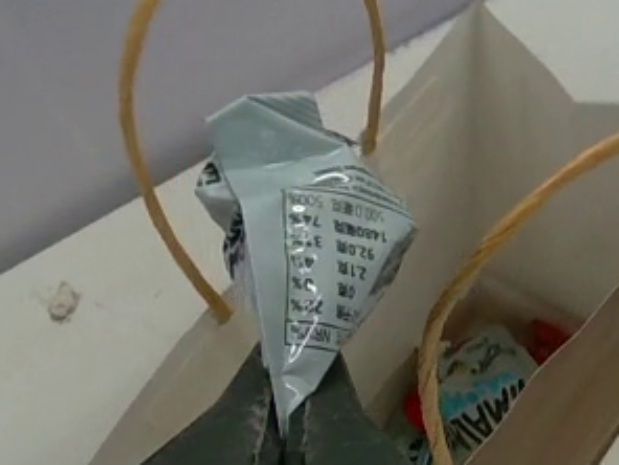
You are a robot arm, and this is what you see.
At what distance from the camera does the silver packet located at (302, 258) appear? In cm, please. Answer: 11.9 centimeters
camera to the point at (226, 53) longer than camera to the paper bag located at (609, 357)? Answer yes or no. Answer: Yes
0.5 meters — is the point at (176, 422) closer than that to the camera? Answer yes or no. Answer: Yes
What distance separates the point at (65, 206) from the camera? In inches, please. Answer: 23.8 inches
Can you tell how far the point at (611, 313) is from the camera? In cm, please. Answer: 23.7 centimeters
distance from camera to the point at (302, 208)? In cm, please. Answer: 12.2 centimeters
